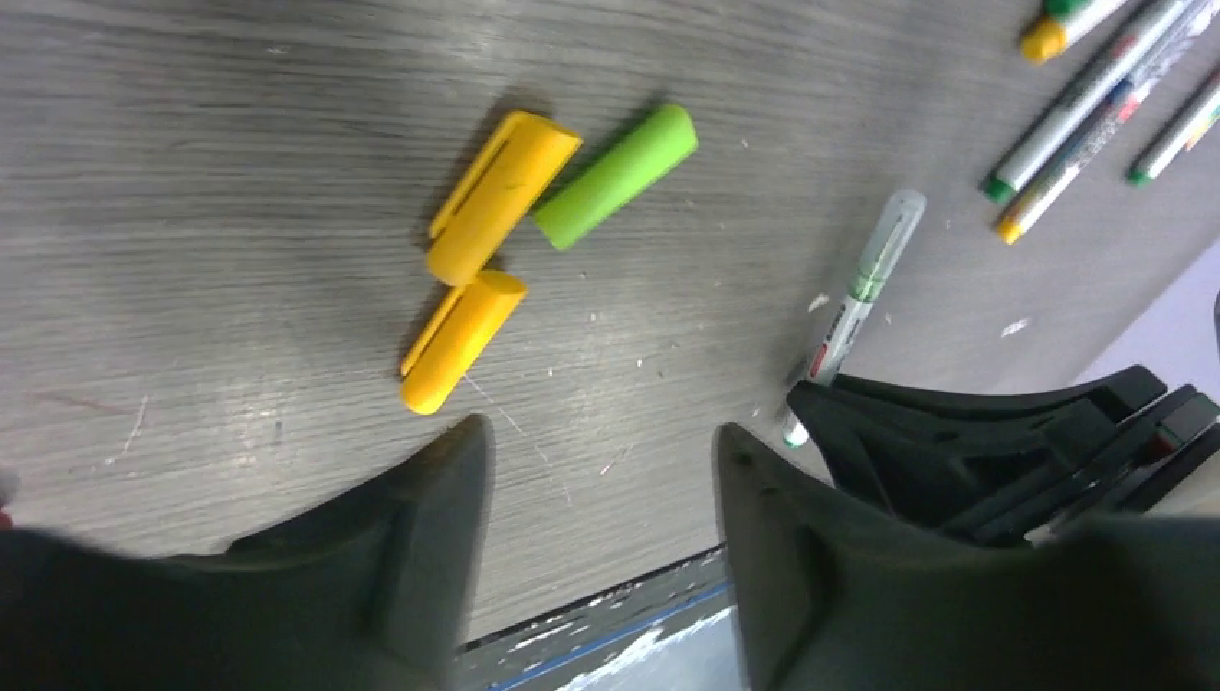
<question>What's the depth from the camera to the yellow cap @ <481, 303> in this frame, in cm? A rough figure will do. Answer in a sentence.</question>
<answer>In this image, the depth of the yellow cap @ <481, 303> is roughly 15 centimeters.</answer>
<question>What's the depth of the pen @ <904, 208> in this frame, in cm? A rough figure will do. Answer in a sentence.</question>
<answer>In this image, the depth of the pen @ <904, 208> is roughly 23 centimeters.</answer>
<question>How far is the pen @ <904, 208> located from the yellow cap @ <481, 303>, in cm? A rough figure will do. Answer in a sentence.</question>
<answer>The straight-line distance between the pen @ <904, 208> and the yellow cap @ <481, 303> is 17 centimeters.</answer>
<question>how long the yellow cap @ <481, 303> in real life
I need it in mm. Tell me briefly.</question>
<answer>Lengthwise, the yellow cap @ <481, 303> comes in at around 42 millimeters.</answer>
